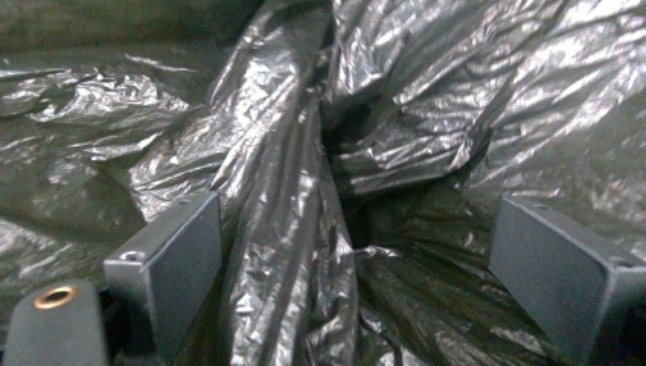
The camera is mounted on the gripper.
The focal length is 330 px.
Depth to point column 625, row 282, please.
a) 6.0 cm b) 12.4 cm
a
